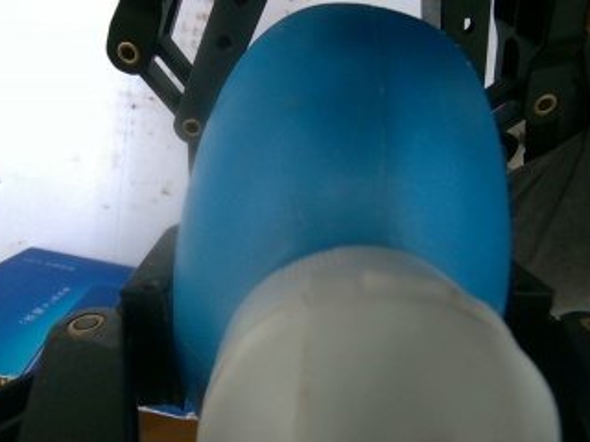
1. Compare the depth of point (493, 240) and point (10, 155); which is closer to the camera?
Point (493, 240).
2. Could you work out the distance between point (354, 166) and point (436, 365)?
1.4 inches.
3. As seen in the photo, which lies farther from the camera: point (354, 166) or point (83, 297)?
Point (83, 297).
4. How far does the camera sit from point (270, 139)?
3.0 inches.
5. How far from the camera would you say point (436, 365) is?
2.2 inches.
6. is point (253, 319) closer than 4 inches to the camera
Yes or no?
Yes.
7. dist point (493, 240) to point (270, 139)?
1.9 inches.
